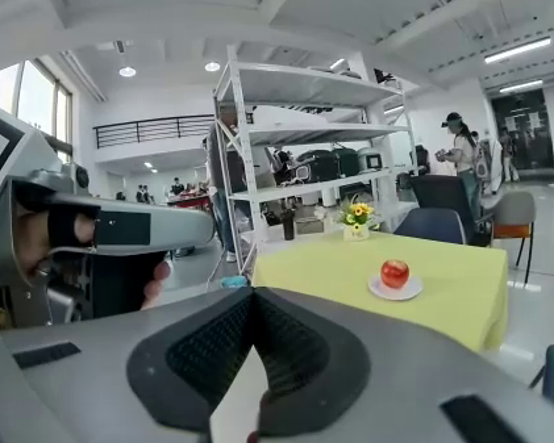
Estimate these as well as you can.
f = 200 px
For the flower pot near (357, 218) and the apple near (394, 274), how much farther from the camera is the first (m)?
0.41 m.
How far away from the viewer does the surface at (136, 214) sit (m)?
0.10 m.
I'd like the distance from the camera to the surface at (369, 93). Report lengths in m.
1.79 m.
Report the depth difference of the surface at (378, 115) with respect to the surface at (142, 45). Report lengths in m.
-0.97 m.
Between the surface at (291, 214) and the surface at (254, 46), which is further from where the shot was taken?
The surface at (254, 46).
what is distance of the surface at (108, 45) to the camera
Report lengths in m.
2.72 m.
